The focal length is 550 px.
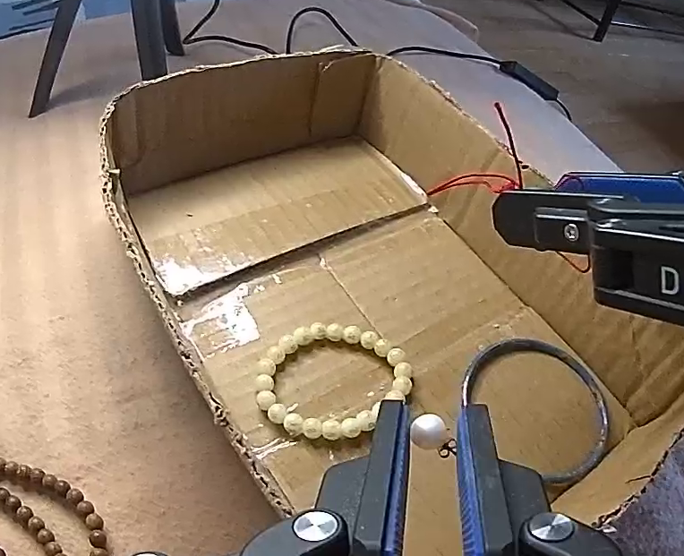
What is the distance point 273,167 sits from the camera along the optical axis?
31.2 cm

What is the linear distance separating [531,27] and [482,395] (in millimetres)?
1583

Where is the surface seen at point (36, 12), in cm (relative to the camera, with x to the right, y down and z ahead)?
(-33.8, -27.7, 47.5)

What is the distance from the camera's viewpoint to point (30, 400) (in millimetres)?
205

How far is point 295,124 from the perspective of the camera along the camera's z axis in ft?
1.048

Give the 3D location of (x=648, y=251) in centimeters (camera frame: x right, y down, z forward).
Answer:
(5.8, -0.5, 9.4)

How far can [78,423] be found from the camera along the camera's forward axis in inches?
7.97

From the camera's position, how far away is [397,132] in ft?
1.044

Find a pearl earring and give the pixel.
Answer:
(429, 431)

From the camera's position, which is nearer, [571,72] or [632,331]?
[632,331]

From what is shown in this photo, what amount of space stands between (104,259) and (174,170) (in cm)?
6.3

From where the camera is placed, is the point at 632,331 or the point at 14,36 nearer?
the point at 632,331

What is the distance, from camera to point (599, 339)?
0.782ft

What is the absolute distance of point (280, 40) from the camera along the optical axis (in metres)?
0.436

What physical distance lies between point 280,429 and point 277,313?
0.188ft

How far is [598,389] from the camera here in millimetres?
233

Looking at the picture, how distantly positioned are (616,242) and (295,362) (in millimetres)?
157

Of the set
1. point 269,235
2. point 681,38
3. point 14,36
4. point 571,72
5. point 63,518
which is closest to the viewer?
point 63,518
